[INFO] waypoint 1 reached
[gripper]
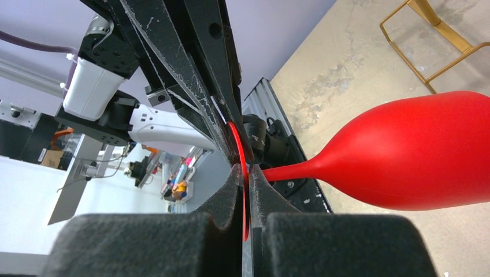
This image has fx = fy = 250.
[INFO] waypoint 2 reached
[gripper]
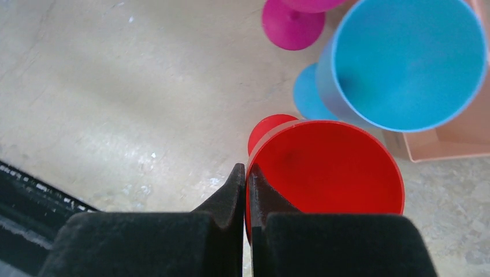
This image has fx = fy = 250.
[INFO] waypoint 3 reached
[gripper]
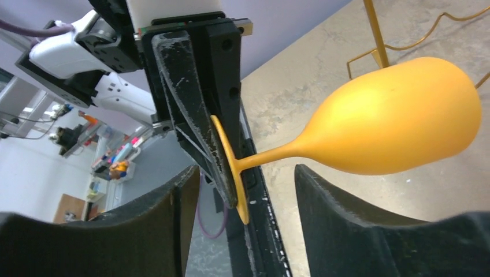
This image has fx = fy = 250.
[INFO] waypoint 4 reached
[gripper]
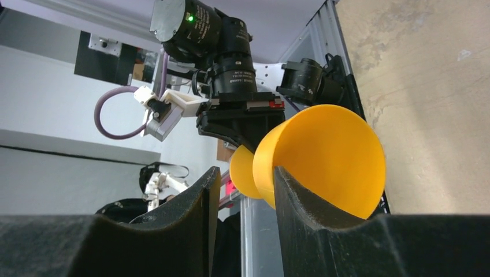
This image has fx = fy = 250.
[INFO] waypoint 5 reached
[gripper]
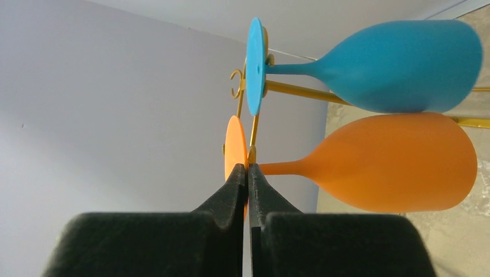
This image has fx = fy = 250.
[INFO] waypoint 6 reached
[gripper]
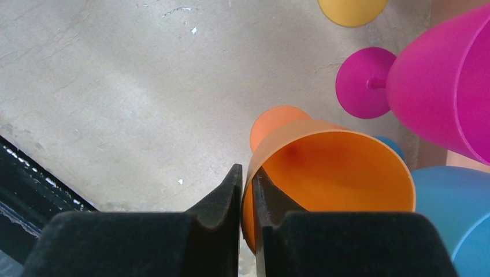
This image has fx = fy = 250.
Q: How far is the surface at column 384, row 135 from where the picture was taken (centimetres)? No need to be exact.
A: 28
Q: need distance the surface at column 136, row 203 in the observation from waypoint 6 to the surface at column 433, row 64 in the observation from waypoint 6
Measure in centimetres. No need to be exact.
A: 30
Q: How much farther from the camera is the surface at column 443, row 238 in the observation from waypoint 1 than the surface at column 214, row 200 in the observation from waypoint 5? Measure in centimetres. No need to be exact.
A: 21
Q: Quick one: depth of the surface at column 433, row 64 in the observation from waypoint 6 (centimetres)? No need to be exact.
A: 12
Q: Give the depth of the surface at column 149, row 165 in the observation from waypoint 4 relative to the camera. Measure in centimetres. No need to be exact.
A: 266
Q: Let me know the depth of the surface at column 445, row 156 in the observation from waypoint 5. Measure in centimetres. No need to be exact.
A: 16
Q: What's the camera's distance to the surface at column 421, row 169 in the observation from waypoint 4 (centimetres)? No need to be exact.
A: 39
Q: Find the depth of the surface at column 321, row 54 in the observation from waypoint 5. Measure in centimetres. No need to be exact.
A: 67
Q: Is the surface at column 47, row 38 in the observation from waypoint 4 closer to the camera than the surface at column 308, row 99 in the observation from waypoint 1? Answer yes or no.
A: No
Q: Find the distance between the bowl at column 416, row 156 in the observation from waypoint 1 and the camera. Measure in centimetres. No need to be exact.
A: 13
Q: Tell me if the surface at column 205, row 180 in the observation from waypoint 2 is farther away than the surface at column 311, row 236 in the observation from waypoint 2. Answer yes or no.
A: Yes
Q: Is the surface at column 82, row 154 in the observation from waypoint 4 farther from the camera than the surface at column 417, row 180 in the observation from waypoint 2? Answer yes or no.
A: Yes
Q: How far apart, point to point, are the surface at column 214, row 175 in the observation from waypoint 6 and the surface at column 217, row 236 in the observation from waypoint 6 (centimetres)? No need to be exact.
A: 24
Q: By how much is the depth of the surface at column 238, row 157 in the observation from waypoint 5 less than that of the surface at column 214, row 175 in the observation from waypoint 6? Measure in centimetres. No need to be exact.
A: 13
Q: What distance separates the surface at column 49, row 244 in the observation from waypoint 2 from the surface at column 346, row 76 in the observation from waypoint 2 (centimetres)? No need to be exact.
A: 40
